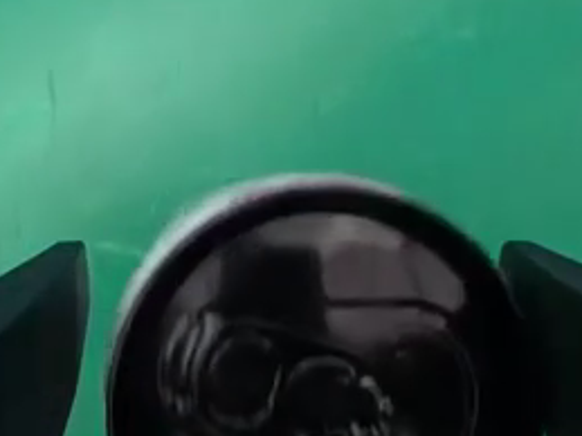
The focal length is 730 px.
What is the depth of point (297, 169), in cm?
24.5
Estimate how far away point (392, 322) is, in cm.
9.3
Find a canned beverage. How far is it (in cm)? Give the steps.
Pixel: (322, 412)
Edges: (111, 360), (526, 360)
Size in pixels = 526 - 111 = 415 px
Real size ≈ 5.4 cm
Distance = focal length * real size / size in pixels = 730 * 5.4 / 415 = 9.5 cm
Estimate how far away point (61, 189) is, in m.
0.237
